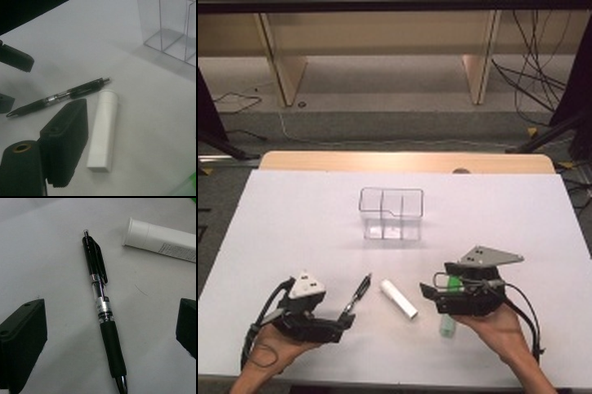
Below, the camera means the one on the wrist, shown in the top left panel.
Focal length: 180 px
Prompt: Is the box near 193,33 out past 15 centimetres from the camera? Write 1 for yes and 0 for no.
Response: 1

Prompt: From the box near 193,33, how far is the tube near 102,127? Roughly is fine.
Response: 15 centimetres

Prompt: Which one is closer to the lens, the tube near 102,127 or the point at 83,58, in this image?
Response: The tube near 102,127

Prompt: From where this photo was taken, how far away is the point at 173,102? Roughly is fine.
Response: 20 centimetres

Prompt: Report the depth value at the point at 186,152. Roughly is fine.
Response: 16 centimetres

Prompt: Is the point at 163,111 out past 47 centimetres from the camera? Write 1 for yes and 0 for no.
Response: 0

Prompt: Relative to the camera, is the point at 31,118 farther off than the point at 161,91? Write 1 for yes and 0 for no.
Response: 1

